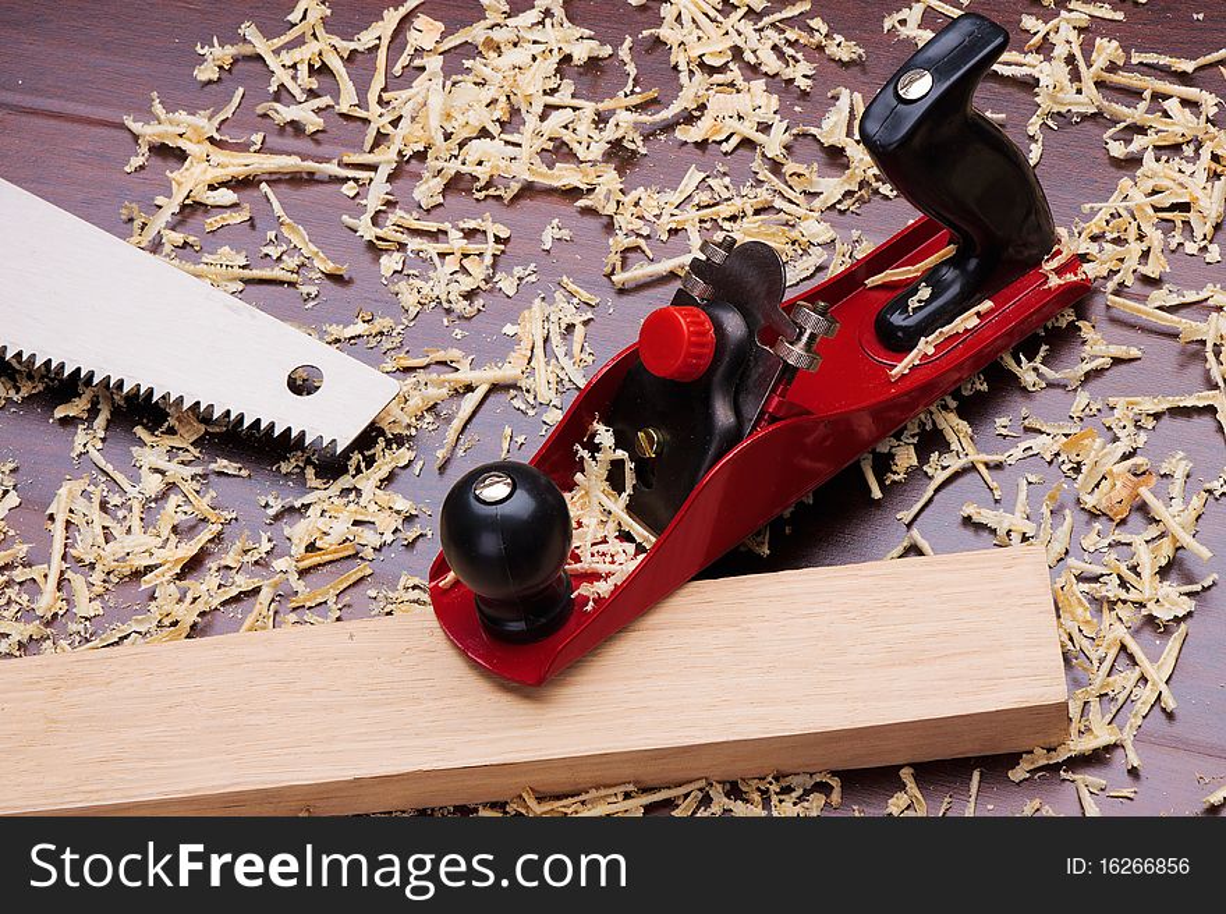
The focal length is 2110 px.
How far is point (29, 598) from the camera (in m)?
0.667
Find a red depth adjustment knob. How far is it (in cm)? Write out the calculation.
Pixel: (676, 343)
Edge pixels: (640, 357), (714, 328)
Size in the image = sqrt((714 - 640)**2 + (357 - 328)**2) = 79 px
True size ~ 2.3 cm
Depth = focal length * true size / size in the image = 2110 * 2.3 / 79 = 61.4 cm
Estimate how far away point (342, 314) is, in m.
0.723
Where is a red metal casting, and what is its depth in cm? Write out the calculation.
Pixel: (771, 452)
Edge pixels: (464, 652), (1072, 257)
Size in the image = sqrt((1072 - 464)**2 + (652 - 257)**2) = 725 px
True size ~ 22.2 cm
Depth = focal length * true size / size in the image = 2110 * 22.2 / 725 = 64.6 cm
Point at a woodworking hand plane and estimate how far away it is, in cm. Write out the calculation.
Pixel: (771, 376)
Edge pixels: (459, 644), (1021, 159)
Size in the image = sqrt((1021 - 459)**2 + (644 - 159)**2) = 742 px
True size ~ 22.2 cm
Depth = focal length * true size / size in the image = 2110 * 22.2 / 742 = 63.1 cm
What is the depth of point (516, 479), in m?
0.579
